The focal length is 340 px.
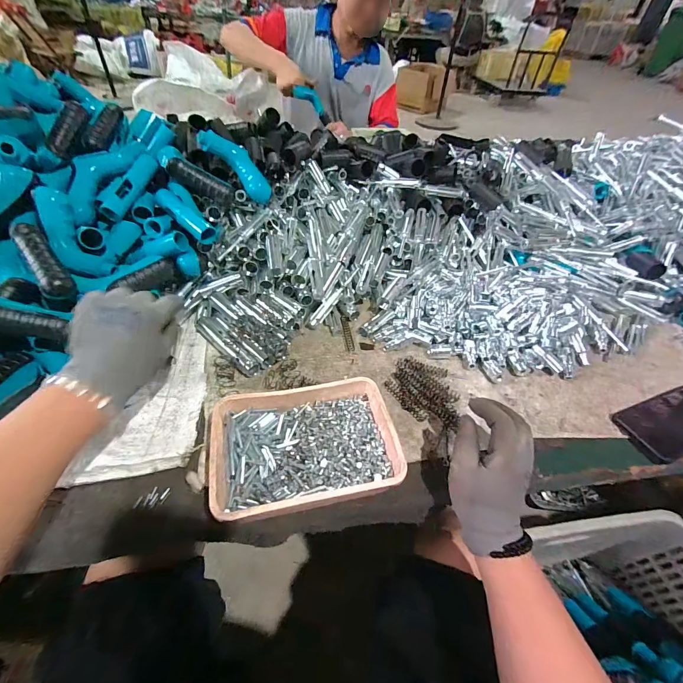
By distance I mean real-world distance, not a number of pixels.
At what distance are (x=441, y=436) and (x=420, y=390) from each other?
65 millimetres

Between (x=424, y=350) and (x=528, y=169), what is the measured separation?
463 mm

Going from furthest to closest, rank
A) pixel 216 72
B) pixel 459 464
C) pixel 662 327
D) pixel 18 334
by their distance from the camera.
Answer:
pixel 216 72
pixel 662 327
pixel 18 334
pixel 459 464

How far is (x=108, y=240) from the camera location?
505 mm

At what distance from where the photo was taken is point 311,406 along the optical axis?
1.450 ft

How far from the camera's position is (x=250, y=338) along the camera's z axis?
0.506 metres

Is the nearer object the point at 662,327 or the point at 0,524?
the point at 0,524

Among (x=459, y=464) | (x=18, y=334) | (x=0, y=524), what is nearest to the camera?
(x=0, y=524)

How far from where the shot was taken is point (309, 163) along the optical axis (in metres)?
0.682

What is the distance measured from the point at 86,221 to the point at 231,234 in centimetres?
20.4

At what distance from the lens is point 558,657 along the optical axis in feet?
0.971

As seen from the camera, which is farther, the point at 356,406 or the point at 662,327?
the point at 662,327

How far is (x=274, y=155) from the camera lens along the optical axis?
645 mm

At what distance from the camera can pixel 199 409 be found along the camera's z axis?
0.438 m

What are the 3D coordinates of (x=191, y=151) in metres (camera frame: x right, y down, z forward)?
(-0.259, -0.327, 0.590)

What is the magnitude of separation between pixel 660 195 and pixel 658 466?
0.556 m

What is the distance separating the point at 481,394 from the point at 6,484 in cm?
50.8

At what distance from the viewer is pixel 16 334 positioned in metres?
0.395

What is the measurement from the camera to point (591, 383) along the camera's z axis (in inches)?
20.48

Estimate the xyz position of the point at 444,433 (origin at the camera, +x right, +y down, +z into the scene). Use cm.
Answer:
(13.2, 11.8, 44.0)

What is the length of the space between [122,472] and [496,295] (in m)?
0.570

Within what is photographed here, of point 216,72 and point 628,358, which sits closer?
point 628,358

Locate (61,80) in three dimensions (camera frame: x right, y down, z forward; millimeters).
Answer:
(-513, -479, 630)
